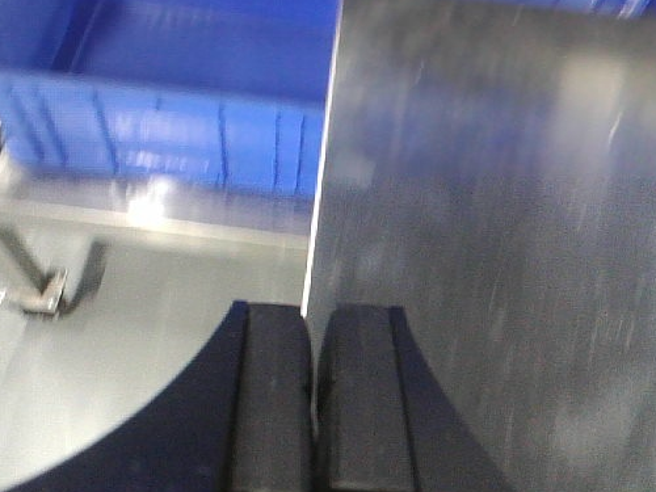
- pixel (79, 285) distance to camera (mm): 1237
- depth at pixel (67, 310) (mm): 1208
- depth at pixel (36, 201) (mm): 804
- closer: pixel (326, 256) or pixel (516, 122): pixel (326, 256)
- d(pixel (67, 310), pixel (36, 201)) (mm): 456
